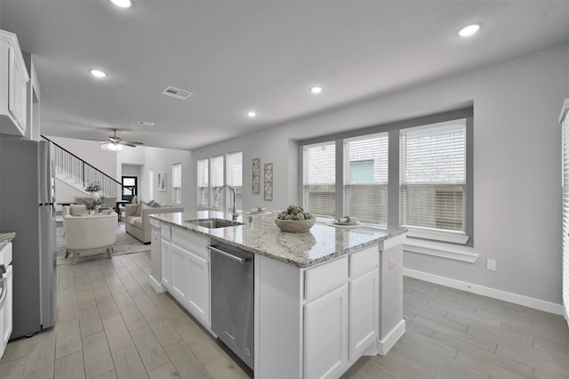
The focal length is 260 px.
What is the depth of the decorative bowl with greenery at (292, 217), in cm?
207.2
